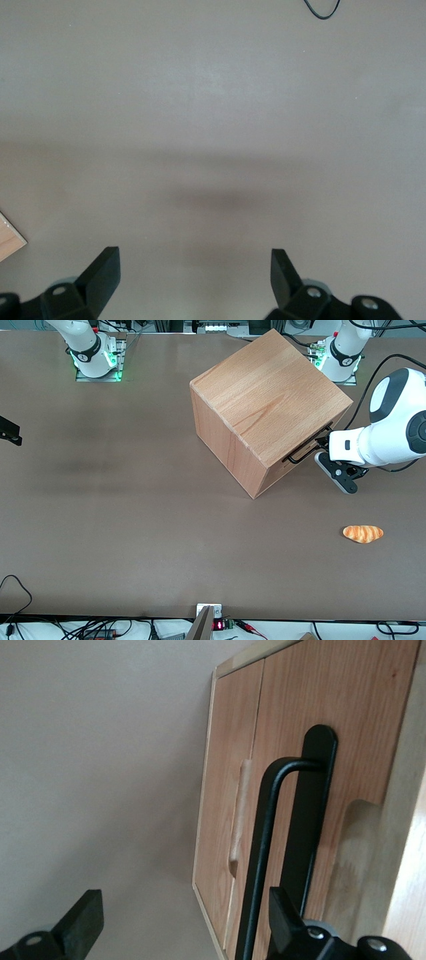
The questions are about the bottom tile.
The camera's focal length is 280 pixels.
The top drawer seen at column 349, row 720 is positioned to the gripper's right.
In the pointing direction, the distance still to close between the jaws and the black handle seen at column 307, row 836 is 1.4 centimeters.
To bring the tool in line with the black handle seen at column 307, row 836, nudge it right.
